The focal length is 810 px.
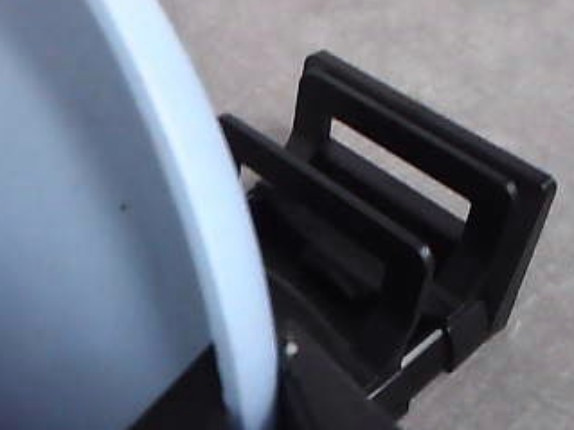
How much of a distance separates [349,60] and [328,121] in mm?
153

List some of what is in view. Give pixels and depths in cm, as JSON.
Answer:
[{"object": "rack", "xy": [429, 222], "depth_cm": 33.0}]

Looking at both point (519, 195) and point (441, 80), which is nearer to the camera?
point (519, 195)

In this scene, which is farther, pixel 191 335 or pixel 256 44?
pixel 256 44

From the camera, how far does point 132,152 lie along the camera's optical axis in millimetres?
141

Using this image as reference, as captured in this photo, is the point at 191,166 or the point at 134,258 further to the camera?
the point at 134,258

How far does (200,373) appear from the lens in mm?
111

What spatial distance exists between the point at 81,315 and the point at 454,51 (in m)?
0.403

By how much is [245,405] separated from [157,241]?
0.050 meters

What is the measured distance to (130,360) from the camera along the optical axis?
0.524ft

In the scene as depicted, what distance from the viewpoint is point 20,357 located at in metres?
0.181

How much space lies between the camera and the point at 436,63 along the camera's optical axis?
1.663 feet

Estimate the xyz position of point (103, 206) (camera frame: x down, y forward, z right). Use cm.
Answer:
(-0.2, 15.4, -3.5)

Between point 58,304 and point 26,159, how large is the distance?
0.031 meters

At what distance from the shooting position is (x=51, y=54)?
147 mm

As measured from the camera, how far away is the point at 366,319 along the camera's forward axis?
0.316 m

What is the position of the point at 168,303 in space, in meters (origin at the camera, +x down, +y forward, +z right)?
(0.016, 0.148, -0.022)

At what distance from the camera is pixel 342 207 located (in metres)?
0.292
